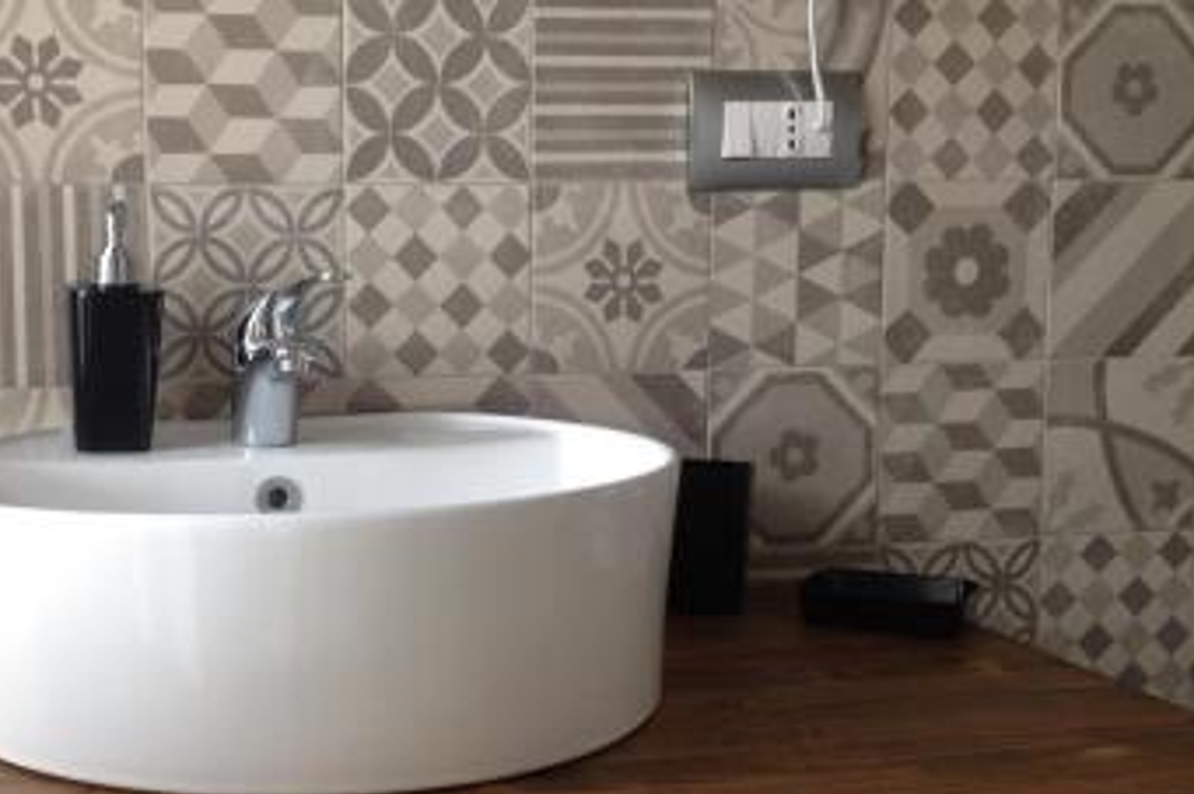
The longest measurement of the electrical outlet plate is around 12 cm.
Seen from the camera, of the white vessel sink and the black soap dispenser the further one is the black soap dispenser.
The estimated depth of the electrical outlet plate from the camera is 176 cm.
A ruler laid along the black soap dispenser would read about 16 cm.
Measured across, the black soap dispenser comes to 6 cm.
